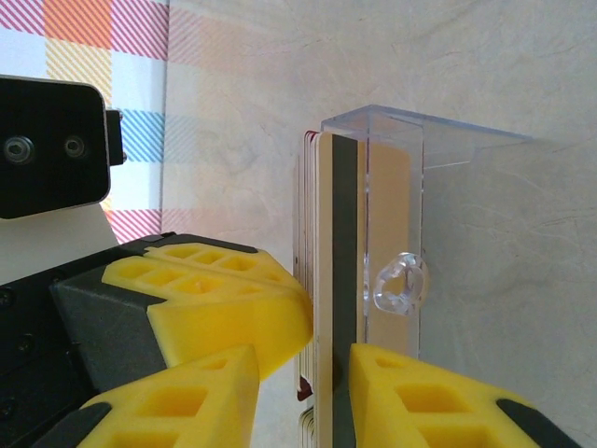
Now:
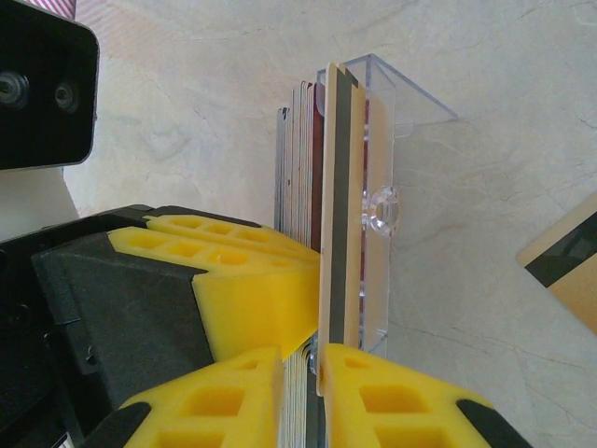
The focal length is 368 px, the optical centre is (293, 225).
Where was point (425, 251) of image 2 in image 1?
[495, 307]
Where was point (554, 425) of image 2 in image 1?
out of view
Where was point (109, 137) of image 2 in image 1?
[194, 150]
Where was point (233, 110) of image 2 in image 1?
[295, 128]
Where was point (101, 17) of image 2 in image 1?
[187, 35]
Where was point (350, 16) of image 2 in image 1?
[411, 20]
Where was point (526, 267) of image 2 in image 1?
out of view
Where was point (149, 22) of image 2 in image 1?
[223, 38]
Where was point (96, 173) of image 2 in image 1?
[186, 182]
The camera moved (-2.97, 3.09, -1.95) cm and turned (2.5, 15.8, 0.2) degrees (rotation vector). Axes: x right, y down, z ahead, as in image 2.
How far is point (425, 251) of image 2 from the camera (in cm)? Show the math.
In image 1: (495, 307)
Lens distortion: small
Corrected for the turn = (495, 307) rotated by (-2.5, -15.8, -0.2) degrees = (379, 314)
Disparity in y = 314 - 251 = 63 px
Pixels from centre = 314 - 225 = 89 px
Depth = (focal length × move down - pixels from centre × move ahead) / disparity = (368 × 3.09 - 89 × (-1.95)) / 63 = (1137.12 - (-173.55)) / 63 = 1310.67 / 63 = 20.8 cm
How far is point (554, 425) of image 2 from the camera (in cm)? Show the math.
In image 1: out of view, so can't triangulate
Depth by eye ≈ 16.9 cm
